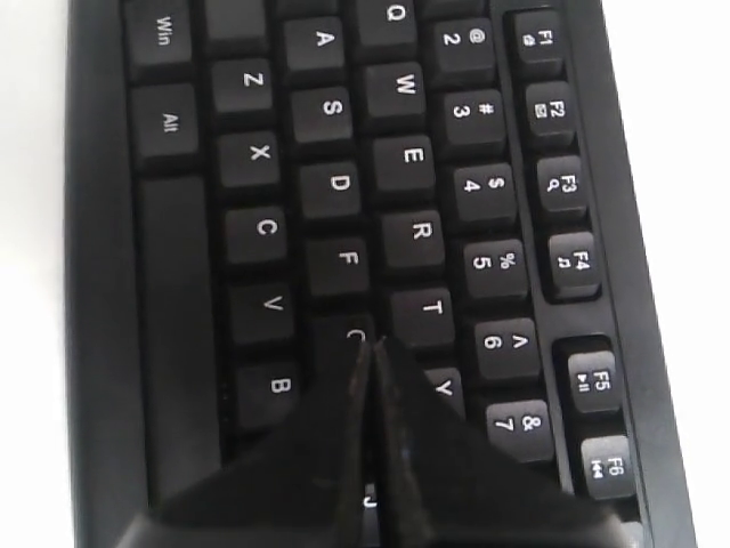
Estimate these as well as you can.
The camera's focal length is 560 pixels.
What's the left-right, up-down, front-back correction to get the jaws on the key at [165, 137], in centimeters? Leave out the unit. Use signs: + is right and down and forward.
-4.9, -5.1, 3.8
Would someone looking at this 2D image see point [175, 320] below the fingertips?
no
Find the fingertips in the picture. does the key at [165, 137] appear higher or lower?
higher
